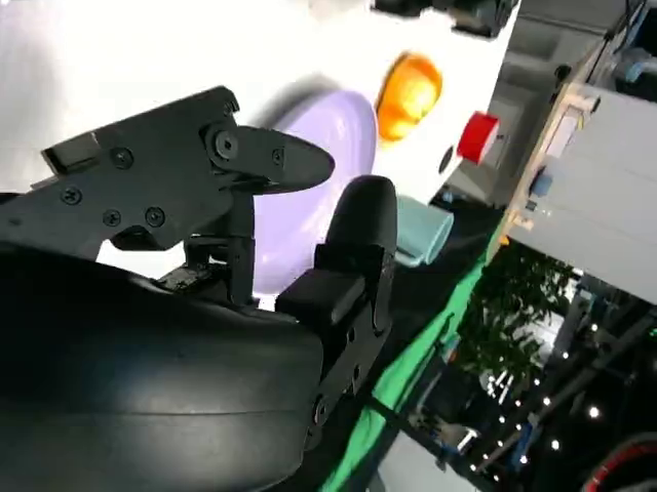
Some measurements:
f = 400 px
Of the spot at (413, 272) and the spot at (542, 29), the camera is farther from the spot at (542, 29).
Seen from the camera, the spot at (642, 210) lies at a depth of 8 feet.
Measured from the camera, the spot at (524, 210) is 9 feet away.
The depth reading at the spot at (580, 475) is 14 feet.
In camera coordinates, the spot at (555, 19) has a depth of 7 feet.
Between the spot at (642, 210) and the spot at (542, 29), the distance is 4 feet.
